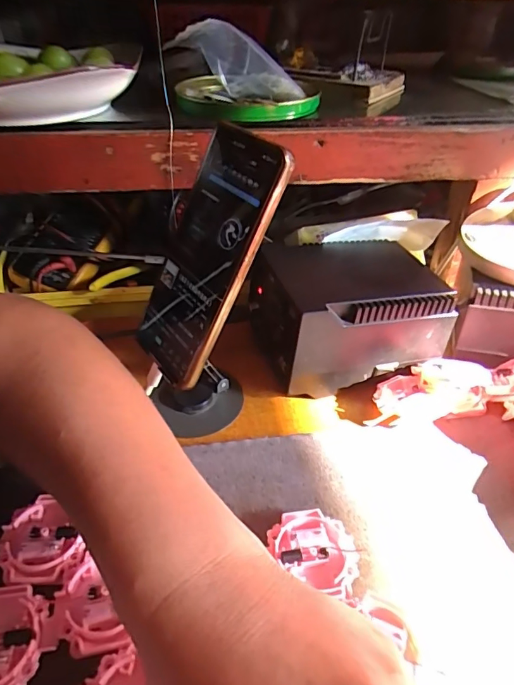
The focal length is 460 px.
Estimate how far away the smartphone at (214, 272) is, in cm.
30.3
